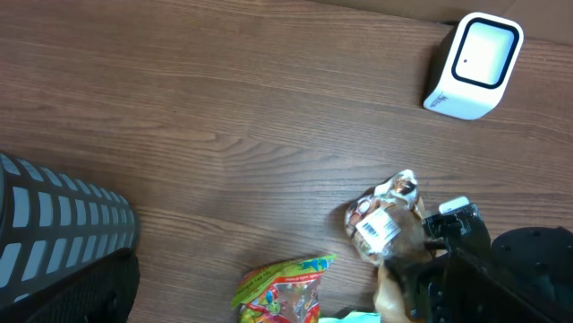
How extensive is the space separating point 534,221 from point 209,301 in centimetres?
48.7

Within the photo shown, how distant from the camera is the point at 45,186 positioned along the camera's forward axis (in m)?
0.21

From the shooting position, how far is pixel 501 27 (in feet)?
1.27

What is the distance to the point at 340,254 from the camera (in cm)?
41.3

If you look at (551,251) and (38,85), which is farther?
(38,85)

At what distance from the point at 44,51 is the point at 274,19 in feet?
1.22

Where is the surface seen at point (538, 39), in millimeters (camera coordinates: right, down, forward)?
(425, -207, 488)

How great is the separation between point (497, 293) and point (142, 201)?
43.9 cm

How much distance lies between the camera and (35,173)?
21.2 centimetres

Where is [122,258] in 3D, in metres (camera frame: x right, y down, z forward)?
(-0.046, 0.027, 0.080)

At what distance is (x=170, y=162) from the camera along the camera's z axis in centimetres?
43.2

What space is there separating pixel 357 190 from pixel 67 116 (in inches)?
17.93

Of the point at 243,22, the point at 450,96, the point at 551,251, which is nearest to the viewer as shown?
the point at 551,251

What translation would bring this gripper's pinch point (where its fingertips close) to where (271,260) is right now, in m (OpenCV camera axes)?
(-0.022, 0.104, 0.314)

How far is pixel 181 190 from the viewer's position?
0.42m

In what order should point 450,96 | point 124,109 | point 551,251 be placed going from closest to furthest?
point 551,251, point 450,96, point 124,109

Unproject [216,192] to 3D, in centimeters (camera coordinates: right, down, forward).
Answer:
(-10.5, 4.4, 42.5)

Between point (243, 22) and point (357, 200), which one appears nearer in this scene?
point (357, 200)

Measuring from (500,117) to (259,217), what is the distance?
1.348ft

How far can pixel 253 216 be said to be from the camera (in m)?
0.42

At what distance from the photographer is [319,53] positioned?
0.47m

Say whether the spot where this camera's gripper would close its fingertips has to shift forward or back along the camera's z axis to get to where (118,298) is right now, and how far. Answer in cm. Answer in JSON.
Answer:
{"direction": "back", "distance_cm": 1.9}

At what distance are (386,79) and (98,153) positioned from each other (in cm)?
46.0

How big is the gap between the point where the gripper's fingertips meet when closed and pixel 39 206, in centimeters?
20.3

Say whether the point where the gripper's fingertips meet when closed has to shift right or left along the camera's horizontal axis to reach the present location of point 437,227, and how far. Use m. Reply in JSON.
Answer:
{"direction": "right", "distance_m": 0.158}

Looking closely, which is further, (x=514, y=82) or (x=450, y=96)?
(x=514, y=82)

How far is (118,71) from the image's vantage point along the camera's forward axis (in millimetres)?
458
